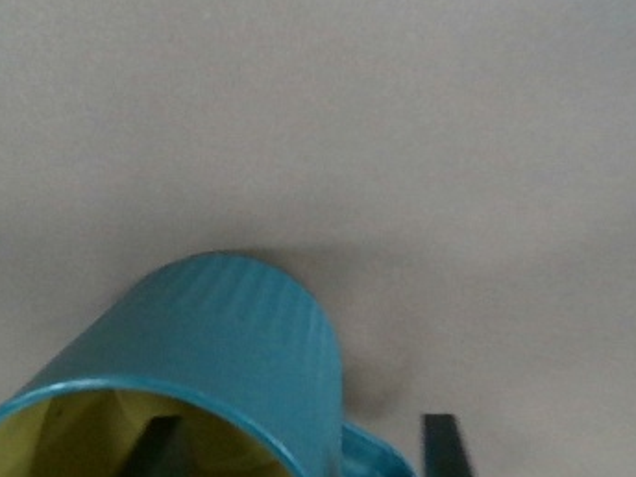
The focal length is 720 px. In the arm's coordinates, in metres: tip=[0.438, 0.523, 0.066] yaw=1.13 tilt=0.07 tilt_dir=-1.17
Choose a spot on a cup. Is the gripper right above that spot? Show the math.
Cup: pixel (226, 368)
Going straight down, the gripper lands at: (322, 350)
Error right in the picture ≈ -0.012 m
Error up in the picture ≈ 0.028 m (measured parallel to the ground, though from here the point appears below the landing spot)
Picture right, in the arm's axes = (cos(yaw), sin(yaw)) = (cos(1.13), sin(1.13)) = (0.427, 0.904)
Picture up, in the arm's axes = (-sin(yaw), cos(yaw)) = (-0.904, 0.427)
Move = error right * picture right + error up * picture up = -0.012 * (0.427, 0.904) + 0.028 * (-0.904, 0.427) = (-0.030, 0.001) m
New position = tip + move = (0.438, 0.523) + (-0.030, 0.001) = (0.408, 0.524) m
Distance to move = sqrt((-0.030)^2 + 0.001^2) = 0.030 m
Lined up (within 0.02 m)? 0.030 >= 0.02, so no
